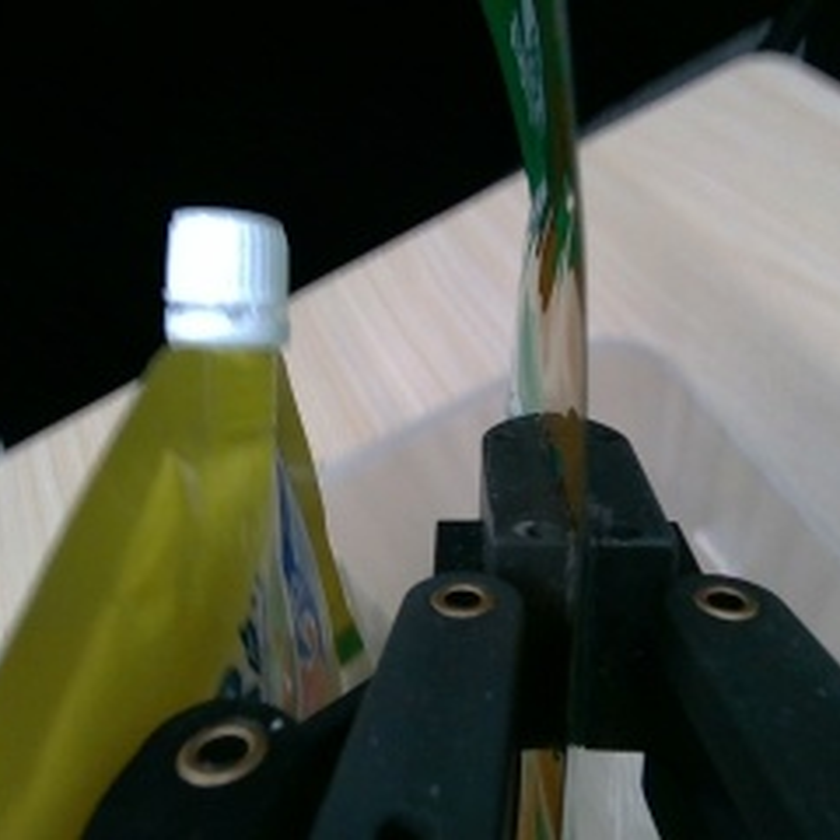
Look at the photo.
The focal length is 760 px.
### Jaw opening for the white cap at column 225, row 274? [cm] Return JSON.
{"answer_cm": 2.0}

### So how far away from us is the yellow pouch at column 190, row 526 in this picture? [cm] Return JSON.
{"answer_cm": 10.6}

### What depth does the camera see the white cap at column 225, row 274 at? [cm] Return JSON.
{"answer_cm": 12.4}

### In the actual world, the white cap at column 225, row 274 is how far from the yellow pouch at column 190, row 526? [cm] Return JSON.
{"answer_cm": 4.3}

